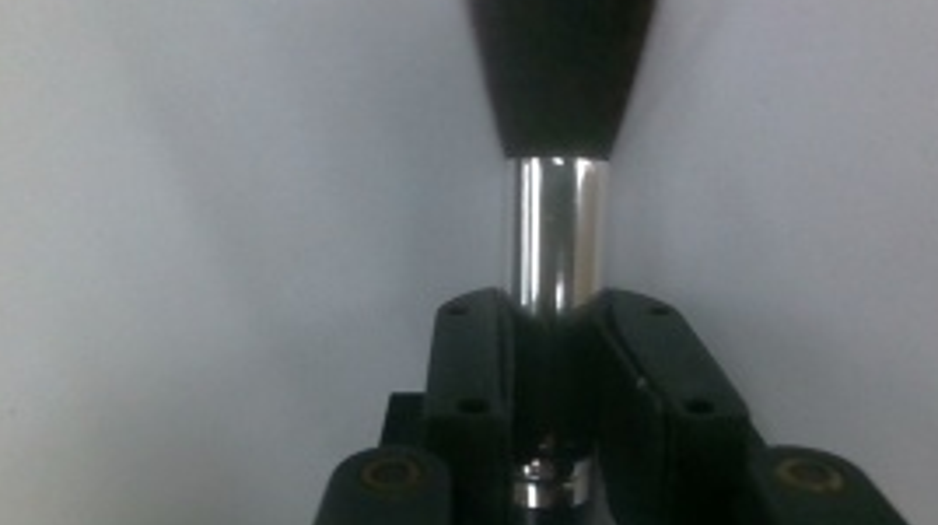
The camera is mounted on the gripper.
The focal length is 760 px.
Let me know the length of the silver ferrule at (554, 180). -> It's 0.7 in long.
